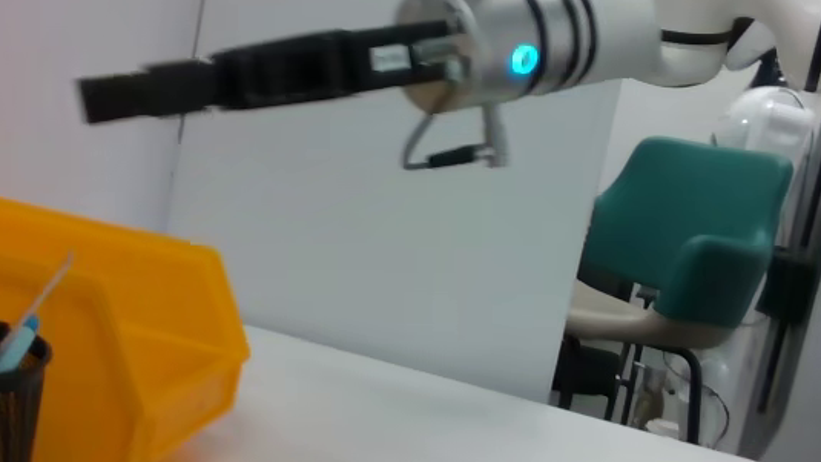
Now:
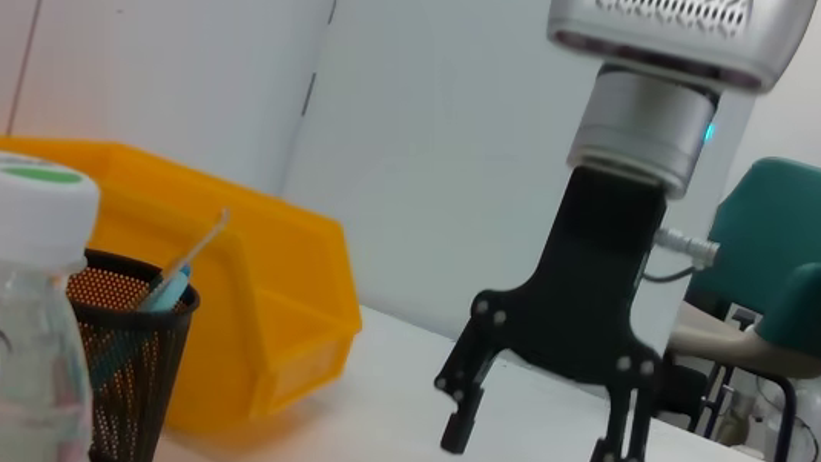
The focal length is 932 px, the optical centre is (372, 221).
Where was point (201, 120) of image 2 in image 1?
[65, 157]
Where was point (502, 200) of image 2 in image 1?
[390, 207]
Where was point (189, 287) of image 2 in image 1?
[38, 340]
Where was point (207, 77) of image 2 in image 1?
[67, 111]
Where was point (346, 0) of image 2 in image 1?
[210, 20]
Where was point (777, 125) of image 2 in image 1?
[656, 105]
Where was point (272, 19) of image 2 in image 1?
[132, 45]
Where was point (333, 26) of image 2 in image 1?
[200, 47]
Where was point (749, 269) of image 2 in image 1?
[644, 247]
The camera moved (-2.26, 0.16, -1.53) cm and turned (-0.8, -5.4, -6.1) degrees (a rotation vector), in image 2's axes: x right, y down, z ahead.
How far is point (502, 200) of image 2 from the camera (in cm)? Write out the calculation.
Match in image 1: (390, 207)
Lens distortion: small
With the camera's turn undone = (390, 207) rotated by (0.8, 5.4, 6.1) degrees = (480, 201)
Disparity in x = 480 - 502 = -22 px
Pixels from centre = 480 - 372 = 108 px
Depth = (focal length · move right - pixels from centre · move ahead) / disparity = (932 · (-2.26) - 108 · (-1.53)) / (-22) = (-2106.32 - (-165.24)) / (-22) = -1941.08 / (-22) = 88.2 cm
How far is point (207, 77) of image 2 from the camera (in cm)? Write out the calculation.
Match in image 1: (67, 111)
Lens distortion: small
With the camera's turn undone = (67, 111) rotated by (0.8, 5.4, 6.1) degrees = (175, 74)
Disparity in x = 175 - 207 = -32 px
Pixels from centre = 175 - 372 = -197 px
Depth = (focal length · move right - pixels from centre · move ahead) / disparity = (932 · (-2.26) - (-197) · (-1.53)) / (-32) = (-2106.32 - 301.41) / (-32) = -2407.73 / (-32) = 75.2 cm
